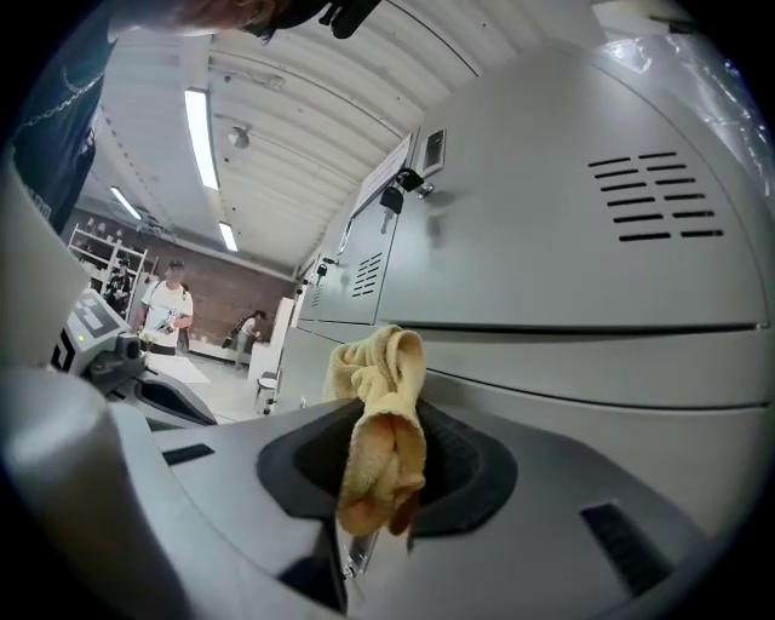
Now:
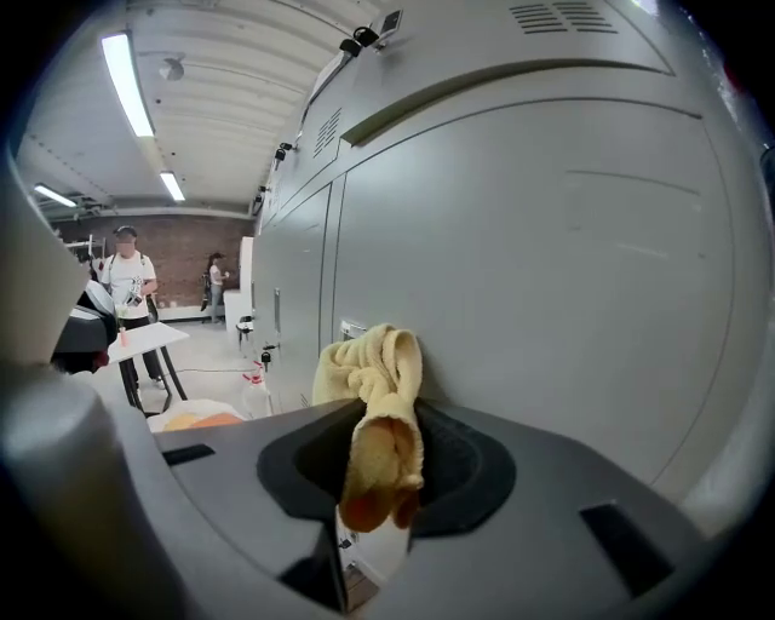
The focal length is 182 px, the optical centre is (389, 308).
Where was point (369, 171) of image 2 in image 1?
hidden
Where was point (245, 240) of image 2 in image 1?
[284, 301]
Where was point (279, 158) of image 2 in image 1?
[320, 273]
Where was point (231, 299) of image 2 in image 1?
[259, 352]
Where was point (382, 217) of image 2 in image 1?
hidden
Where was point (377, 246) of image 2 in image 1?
hidden
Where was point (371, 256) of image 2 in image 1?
hidden
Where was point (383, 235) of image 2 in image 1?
hidden
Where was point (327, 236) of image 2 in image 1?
hidden
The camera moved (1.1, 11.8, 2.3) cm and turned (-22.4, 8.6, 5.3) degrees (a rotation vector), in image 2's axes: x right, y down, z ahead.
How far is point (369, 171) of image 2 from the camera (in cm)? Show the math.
Match in image 1: hidden, so can't triangulate
Depth ≈ 13.4 cm
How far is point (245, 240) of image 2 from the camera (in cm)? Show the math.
Match in image 1: (284, 301)
Lens distortion: too large to triangulate
Depth ≈ 320.7 cm
